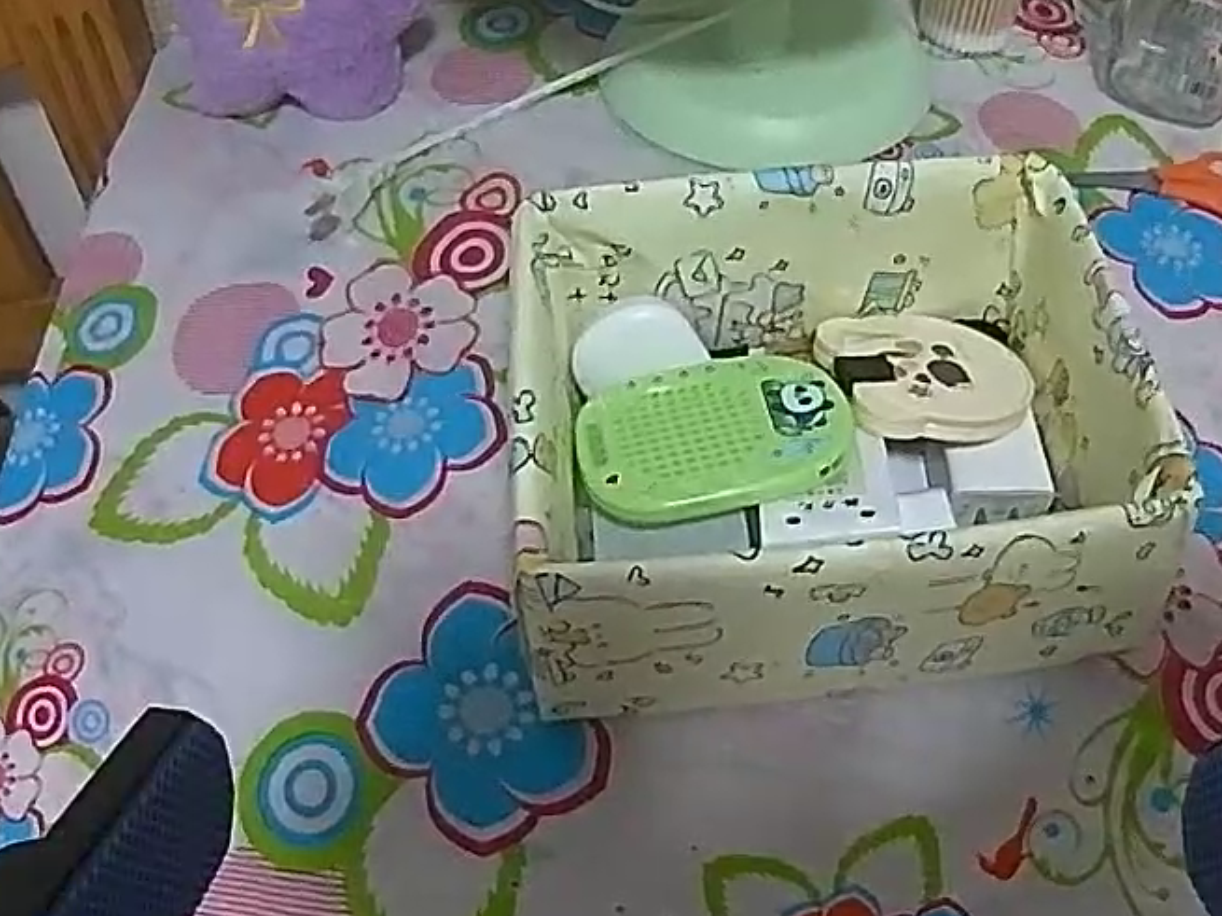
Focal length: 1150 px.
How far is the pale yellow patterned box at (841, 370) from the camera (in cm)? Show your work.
Real size ≈ 17.7 cm
Endpoints: (825, 169), (867, 688)
Size in the image = √((867 - 825)² + (688 - 169)²) = 521 px
Depth = focal length · real size / size in the image = 1150 · 17.7 / 521 = 39.1 cm
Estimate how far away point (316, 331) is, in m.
0.479
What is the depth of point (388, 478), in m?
0.429
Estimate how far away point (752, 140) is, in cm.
54.5
